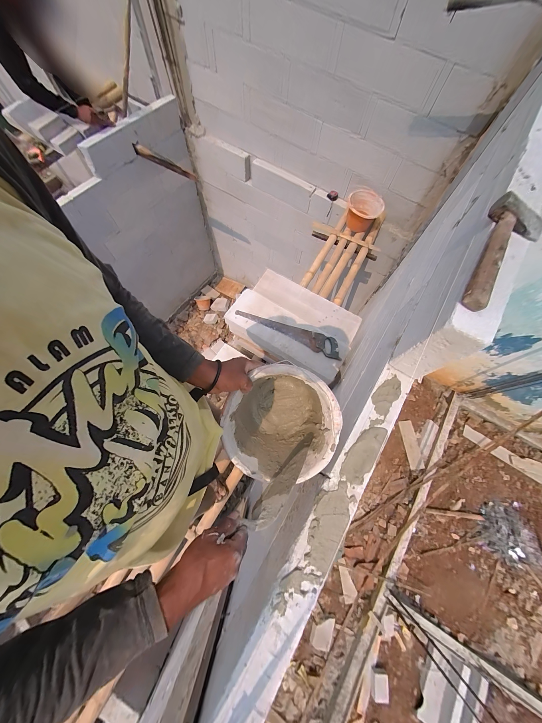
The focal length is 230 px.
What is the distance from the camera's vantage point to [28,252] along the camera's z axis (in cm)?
14.9

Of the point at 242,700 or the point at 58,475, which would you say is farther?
the point at 242,700

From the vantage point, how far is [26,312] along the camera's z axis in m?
0.139

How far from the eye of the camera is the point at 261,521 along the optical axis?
0.399 metres

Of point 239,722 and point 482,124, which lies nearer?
point 239,722

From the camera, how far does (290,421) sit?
0.649 metres

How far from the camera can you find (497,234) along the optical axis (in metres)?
0.431

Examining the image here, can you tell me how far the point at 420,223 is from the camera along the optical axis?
1.814m

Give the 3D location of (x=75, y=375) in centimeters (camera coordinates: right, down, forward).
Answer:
(-13.6, 1.0, 16.4)

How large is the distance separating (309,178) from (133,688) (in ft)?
11.124

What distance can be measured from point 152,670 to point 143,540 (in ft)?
5.165

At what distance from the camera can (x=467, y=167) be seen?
1342mm

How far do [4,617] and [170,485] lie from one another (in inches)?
5.86

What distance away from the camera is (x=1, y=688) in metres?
0.204

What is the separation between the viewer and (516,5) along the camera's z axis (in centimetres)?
96.9

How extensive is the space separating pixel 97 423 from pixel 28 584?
0.315 feet

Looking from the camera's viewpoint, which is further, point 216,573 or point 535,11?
point 535,11

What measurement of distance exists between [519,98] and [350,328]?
1231 millimetres

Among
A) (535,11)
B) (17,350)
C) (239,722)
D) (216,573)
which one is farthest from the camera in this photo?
(535,11)

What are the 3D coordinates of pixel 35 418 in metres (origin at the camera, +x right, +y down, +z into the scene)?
(-0.145, 0.035, 0.144)

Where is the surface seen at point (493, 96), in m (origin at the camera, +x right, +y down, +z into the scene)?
(1.241, -1.472, 1.305)

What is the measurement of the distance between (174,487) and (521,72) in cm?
232.4

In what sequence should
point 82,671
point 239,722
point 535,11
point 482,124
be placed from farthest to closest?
point 482,124 → point 535,11 → point 239,722 → point 82,671
